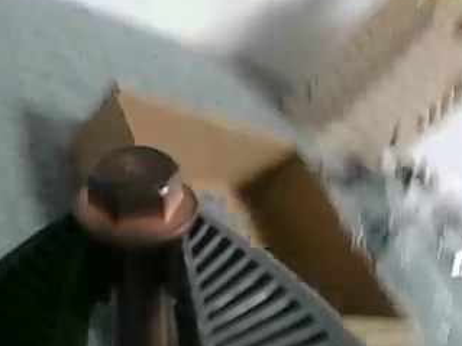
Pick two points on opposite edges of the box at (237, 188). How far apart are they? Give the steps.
Actual size ≈ 18.6 cm
Edges: (100, 105), (374, 272)
Apparent size = sqrt((374 - 100)^2 + (272 - 105)^2) = 321 px
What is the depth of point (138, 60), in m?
0.512
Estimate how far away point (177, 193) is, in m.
0.118
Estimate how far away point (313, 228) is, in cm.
42.7
